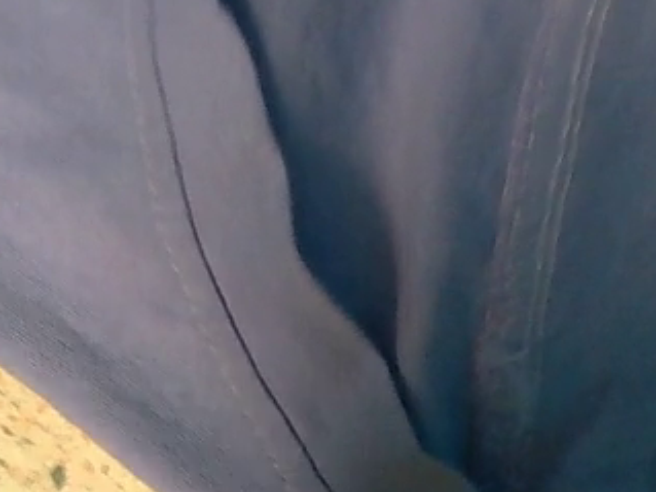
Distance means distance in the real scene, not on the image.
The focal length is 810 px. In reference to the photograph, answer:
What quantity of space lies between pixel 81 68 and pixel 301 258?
0.05 m

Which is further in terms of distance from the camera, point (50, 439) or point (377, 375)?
point (50, 439)

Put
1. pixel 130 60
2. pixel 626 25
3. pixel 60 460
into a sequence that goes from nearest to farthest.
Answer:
pixel 626 25
pixel 130 60
pixel 60 460

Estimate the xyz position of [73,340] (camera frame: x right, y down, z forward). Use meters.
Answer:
(-0.045, 0.016, 0.136)

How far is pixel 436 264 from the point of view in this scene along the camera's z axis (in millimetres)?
112

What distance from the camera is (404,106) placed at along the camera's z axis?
112 millimetres

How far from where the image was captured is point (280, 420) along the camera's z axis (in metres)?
0.12

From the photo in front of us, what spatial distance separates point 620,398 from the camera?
0.357 ft

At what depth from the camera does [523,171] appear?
0.11m

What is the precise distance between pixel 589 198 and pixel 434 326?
2.5cm

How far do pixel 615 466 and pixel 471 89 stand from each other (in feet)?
0.17

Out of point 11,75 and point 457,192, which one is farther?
point 11,75

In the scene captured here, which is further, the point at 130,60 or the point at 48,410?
the point at 48,410

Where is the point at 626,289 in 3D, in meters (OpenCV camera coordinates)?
(0.037, 0.006, 0.107)

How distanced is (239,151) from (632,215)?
0.172 feet

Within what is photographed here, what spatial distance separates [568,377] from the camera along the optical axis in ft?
0.36

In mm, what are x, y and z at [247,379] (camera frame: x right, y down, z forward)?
(-13, 21, 124)

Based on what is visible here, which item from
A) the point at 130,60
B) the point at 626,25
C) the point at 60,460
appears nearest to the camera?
the point at 626,25

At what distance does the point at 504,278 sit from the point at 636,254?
16mm

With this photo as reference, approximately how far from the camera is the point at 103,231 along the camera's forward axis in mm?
131

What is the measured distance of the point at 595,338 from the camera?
0.11 metres

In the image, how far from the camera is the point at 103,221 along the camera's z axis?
5.13 inches

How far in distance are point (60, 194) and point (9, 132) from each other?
1.5cm
